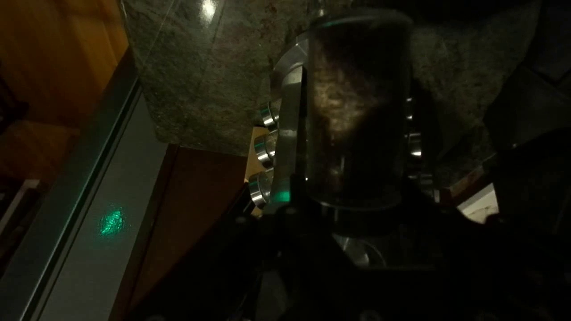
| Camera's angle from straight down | 56 deg |
